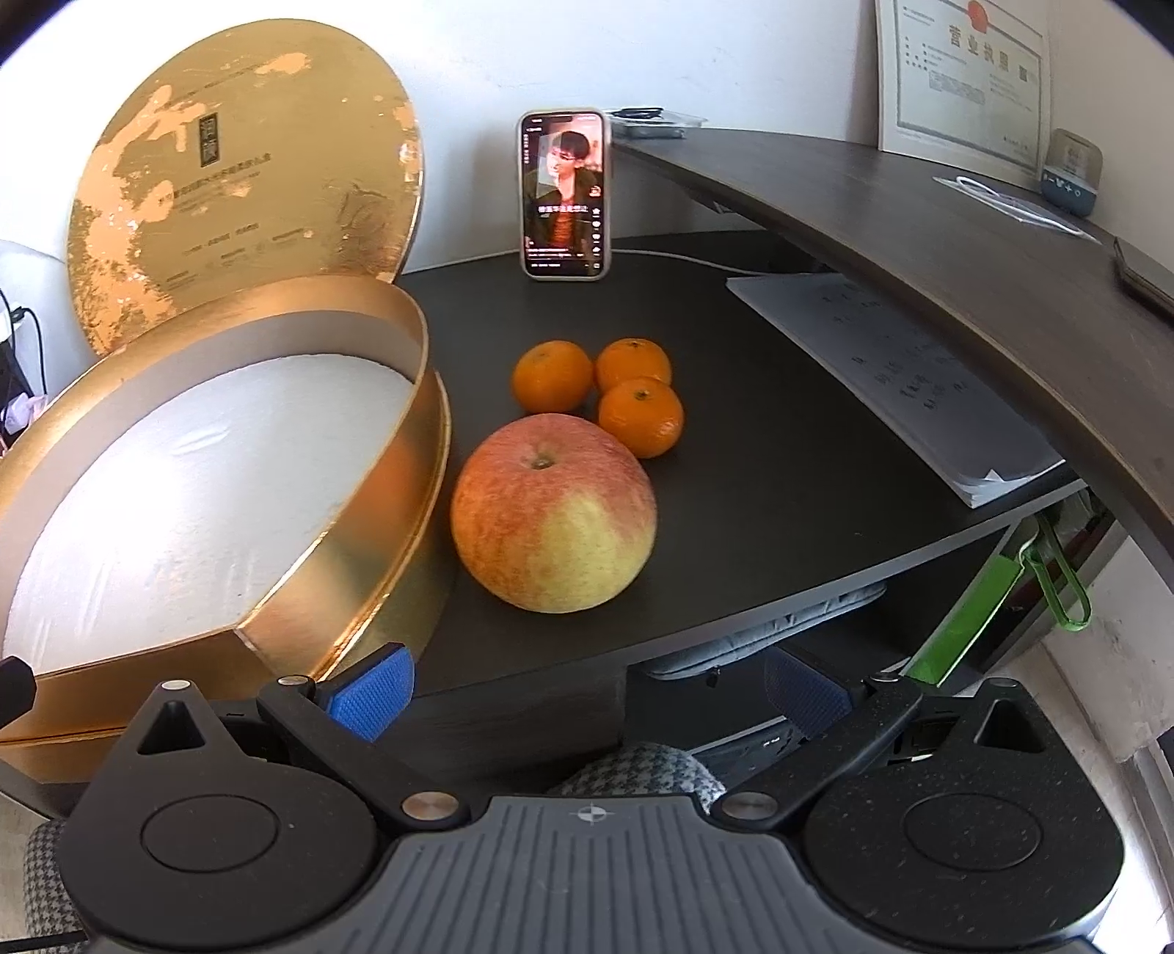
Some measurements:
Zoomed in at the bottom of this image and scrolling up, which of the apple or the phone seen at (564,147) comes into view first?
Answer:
the apple
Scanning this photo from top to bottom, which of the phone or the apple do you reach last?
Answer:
the apple
